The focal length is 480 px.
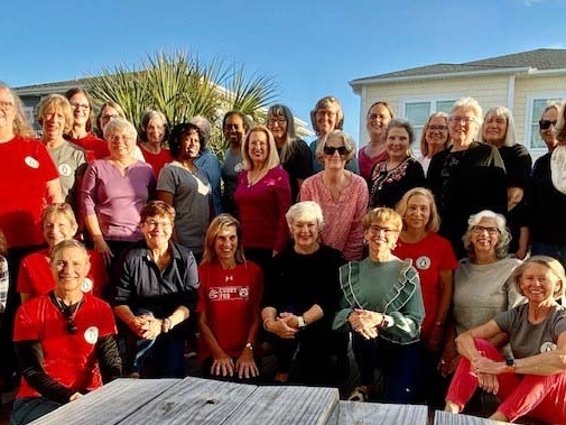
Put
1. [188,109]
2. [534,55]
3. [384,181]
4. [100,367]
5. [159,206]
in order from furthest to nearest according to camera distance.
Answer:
[534,55] > [188,109] > [384,181] > [159,206] > [100,367]

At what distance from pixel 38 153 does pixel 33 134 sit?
158 millimetres

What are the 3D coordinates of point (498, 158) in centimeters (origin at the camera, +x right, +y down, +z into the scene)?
(136, -34, 311)

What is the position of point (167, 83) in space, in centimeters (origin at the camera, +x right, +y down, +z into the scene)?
(-187, -209, 773)

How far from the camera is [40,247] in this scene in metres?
2.80

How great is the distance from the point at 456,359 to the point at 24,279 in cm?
245

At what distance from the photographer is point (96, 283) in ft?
9.25

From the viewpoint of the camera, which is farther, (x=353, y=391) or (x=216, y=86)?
(x=216, y=86)

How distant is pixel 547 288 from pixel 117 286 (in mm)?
2288

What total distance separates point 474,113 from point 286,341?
1.85m

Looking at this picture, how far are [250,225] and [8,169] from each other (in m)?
1.52

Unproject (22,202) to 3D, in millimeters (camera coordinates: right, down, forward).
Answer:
(-1490, -58, 2707)

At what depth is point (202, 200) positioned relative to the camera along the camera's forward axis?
3.42 meters

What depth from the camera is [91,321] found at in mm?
2302

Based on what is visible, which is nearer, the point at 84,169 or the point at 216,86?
the point at 84,169

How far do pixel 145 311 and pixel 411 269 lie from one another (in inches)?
60.0

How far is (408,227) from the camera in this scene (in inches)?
117

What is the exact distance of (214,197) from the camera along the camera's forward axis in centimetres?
371

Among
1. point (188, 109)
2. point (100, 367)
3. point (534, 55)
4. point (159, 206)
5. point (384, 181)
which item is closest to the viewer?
point (100, 367)

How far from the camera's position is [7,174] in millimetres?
2654

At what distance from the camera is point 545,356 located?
7.35ft

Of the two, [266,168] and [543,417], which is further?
[266,168]

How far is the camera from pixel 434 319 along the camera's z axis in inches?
113
